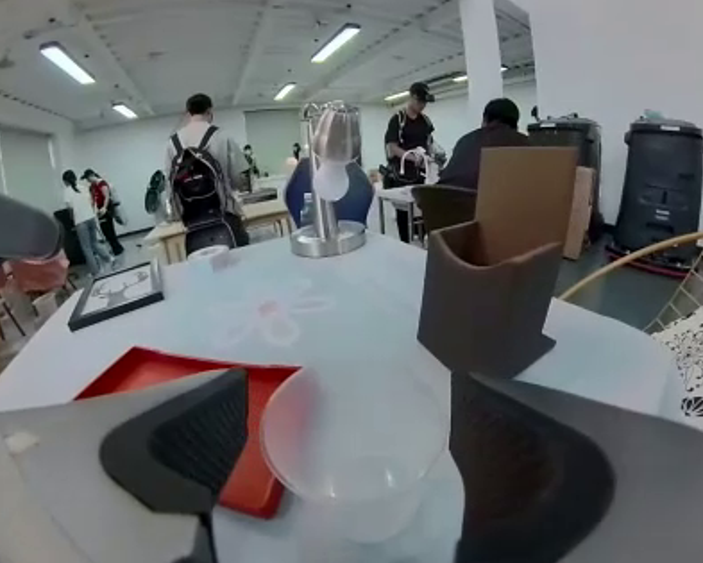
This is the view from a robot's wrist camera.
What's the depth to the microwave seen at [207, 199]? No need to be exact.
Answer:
I don't see the microwave anywhere in the frame.
At what distance from the camera does pixel [251, 220] appear? No need to be exact.
Answer:
Maybe 1.92 m.
In this picture, how far from the camera is pixel [551, 168]? No need to be exact.
Answer:
I'd estimate 0.14 m.
Point to any table, then give the depth in m.
Answer:
[322, 304], 0.31 m
